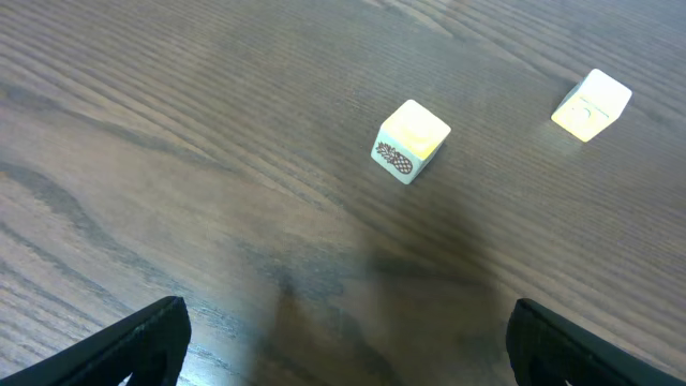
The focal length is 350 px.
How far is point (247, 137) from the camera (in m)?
0.205
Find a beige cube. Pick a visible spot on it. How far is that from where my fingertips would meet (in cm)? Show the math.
Where the fingertips would meet: at (342, 316), depth ~ 9.5 cm
Beige cube: at (592, 104), depth ~ 21.9 cm
Ahead = object depth - fingertip depth = 21.9 - 9.5 = 12.4 cm
Right of the fingertips ~ 15.8 cm
Down from the fingertips ~ -9.0 cm
Total distance = sqrt(ahead**2 + right**2 + down**2) = sqrt(12.4**2 + 15.8**2 + (-9.0)**2) = 22.0 cm
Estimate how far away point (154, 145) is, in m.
0.195
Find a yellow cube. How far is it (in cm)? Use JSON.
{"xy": [411, 142], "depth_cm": 18.2}
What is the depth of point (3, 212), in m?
0.169
